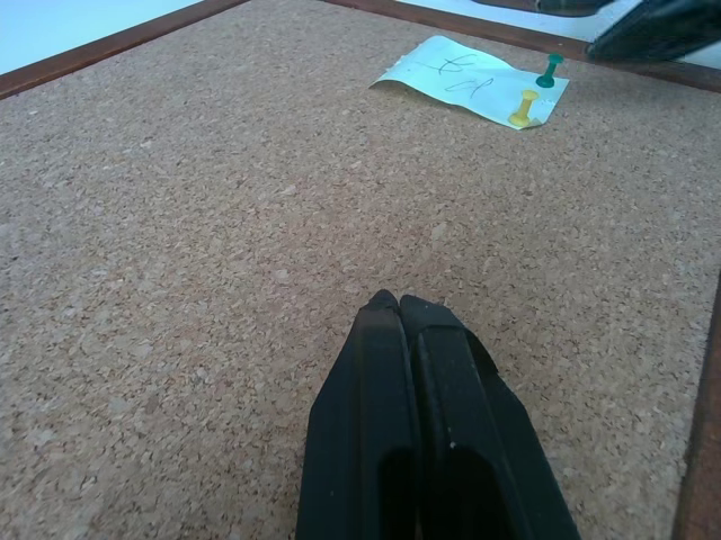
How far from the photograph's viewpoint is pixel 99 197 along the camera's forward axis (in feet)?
0.459

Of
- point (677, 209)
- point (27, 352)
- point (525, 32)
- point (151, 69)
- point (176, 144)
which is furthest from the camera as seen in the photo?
point (525, 32)

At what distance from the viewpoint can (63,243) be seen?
4.96 inches

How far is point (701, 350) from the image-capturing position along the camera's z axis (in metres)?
0.103

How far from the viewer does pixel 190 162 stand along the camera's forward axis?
15.3cm

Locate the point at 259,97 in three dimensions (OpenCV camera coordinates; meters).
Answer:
(-0.042, -0.073, 0.183)

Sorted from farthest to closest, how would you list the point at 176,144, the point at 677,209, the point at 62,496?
the point at 176,144, the point at 677,209, the point at 62,496

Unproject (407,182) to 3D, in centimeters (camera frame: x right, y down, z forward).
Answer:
(1.5, -2.9, 14.5)

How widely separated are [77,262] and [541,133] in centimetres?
16.0

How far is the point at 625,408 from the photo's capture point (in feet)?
0.305

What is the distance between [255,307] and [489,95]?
13.6cm

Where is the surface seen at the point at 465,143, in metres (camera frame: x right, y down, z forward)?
(0.038, -0.047, 0.160)

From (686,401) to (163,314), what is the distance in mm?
121

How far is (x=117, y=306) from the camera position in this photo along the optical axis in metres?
0.111

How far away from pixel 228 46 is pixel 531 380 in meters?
0.210

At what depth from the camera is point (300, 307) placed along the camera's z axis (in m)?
0.111

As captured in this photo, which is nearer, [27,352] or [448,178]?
[27,352]

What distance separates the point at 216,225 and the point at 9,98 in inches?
5.25

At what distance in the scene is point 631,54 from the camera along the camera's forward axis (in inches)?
7.01

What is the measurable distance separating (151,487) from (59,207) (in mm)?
98

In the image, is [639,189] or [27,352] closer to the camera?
[27,352]

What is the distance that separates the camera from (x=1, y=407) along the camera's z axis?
93 mm

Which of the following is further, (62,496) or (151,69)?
(151,69)
